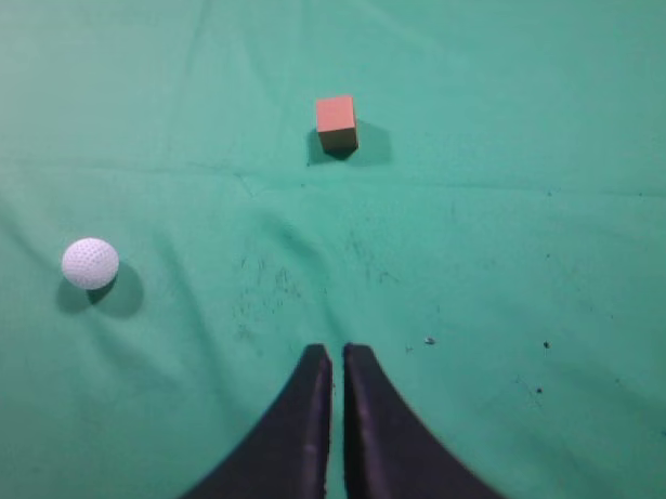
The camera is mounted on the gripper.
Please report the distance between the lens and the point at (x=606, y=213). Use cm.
38.8cm
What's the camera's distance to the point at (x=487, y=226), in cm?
39.9cm
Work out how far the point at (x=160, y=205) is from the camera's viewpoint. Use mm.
455mm
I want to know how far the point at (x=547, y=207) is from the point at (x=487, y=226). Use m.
0.046m
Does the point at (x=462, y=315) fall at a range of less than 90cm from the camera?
Yes
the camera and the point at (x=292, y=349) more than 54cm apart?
No
